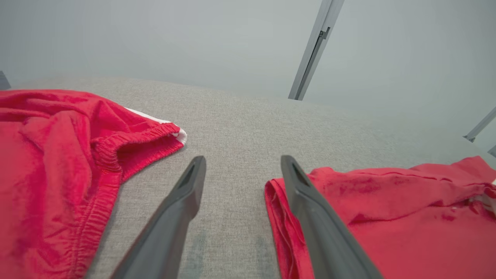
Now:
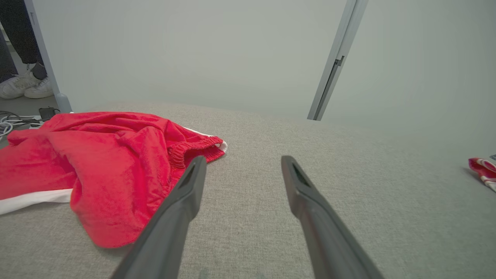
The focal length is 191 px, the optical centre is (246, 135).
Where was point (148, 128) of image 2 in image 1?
[61, 115]
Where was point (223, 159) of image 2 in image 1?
[181, 154]
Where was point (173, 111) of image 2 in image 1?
[120, 87]
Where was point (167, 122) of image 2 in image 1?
[99, 104]
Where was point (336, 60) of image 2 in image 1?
[321, 32]
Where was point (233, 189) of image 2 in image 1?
hidden
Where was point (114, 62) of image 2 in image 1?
[53, 25]
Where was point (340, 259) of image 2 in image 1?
on the gripper
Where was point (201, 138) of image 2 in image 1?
[150, 125]
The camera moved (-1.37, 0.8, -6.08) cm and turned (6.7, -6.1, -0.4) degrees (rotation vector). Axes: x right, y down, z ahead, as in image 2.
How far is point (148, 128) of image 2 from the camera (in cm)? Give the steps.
Match in image 1: (61, 115)
Lens distortion: too large to triangulate
Depth by eye ≈ 21.3 cm
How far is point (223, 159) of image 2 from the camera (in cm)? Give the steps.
Match in image 1: (181, 154)
Lens distortion: small
Without the rotation = (181, 154) rotated by (-6.7, 6.1, 0.4) degrees = (202, 176)
Shift in x = 202 − 223 = -21 px
Pixels from centre = 202 − 246 = -44 px
Depth = (focal length × move right − pixels from centre × move ahead) / shift = (191 × (-1.37) − (-44) × (-6.08)) / (-21) = (-261.67 − 267.52) / (-21) = -529.19 / (-21) = 25.2 cm
